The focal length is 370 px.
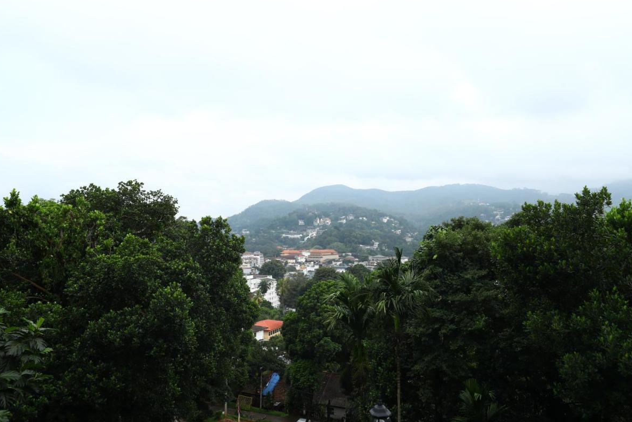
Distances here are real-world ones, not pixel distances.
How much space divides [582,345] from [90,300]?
11.6 metres

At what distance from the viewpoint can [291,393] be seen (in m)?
22.6

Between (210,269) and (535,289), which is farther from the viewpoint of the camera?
(210,269)

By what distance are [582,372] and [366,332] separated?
4.77 metres

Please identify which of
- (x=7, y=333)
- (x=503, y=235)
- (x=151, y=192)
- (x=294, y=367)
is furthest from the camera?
(x=294, y=367)

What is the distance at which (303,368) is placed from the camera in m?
21.9

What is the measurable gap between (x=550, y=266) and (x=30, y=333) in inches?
457

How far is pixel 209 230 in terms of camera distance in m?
12.6

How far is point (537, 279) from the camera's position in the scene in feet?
29.4

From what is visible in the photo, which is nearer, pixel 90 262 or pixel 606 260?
pixel 606 260

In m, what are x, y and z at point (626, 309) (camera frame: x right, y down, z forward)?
(5.99, 1.89, 7.16)

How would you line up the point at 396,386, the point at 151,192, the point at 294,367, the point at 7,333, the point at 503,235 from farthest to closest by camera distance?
the point at 294,367 → the point at 151,192 → the point at 396,386 → the point at 503,235 → the point at 7,333

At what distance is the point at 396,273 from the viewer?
9206 mm

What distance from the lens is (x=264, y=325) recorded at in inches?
1677

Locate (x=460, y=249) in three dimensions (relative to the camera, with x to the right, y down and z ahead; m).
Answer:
(4.57, 1.21, 11.78)

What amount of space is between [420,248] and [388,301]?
4.81 meters

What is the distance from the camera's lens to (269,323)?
44093 millimetres

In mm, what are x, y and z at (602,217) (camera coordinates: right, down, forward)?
(6918, 158, 8928)

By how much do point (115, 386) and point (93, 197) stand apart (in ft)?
30.9

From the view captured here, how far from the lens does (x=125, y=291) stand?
395 inches

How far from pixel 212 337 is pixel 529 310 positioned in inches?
356

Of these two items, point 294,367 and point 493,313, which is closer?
point 493,313

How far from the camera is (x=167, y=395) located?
977 centimetres
